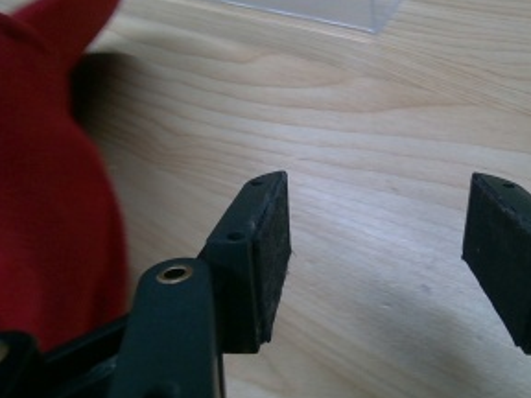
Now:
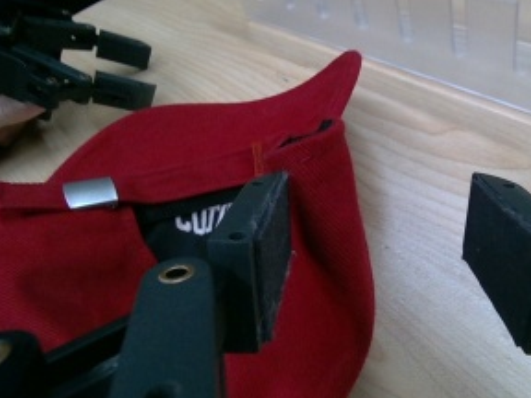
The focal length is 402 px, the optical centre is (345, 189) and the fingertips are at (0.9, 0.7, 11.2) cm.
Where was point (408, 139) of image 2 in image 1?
[215, 72]
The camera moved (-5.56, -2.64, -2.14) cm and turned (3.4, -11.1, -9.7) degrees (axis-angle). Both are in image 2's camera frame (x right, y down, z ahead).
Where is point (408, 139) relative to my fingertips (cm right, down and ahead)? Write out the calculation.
Same point in image 1: (215, 72)
Lens distortion: small
Corrected for the turn = (215, 72) rotated by (-3.4, 11.1, 9.7) degrees = (316, 89)
Parallax in x = 316 - 408 = -92 px
Pixels from centre = 316 - 345 = -29 px
Depth = (focal length * move right - pixels from centre * move ahead) / parallax = (402 * (-5.56) - (-29) * (-2.14)) / (-92) = (-2235.12 - 62.06) / (-92) = -2297.18 / (-92) = 25.0 cm
Right of the camera = (x - centre x) * depth / focal length = (408 - 345) * 25.0 / 402 = 3.9 cm
Down from the camera = (y - centre y) * depth / focal length = (139 - 189) * 25.0 / 402 = -3.1 cm
From the fingertips = (right, down, depth) - fingertips = (3.9, -3.1, 25.0) - (0.9, 0.7, 11.2) = (3.0, -3.8, 13.8) cm
Would the fingertips close on that exact spot? no
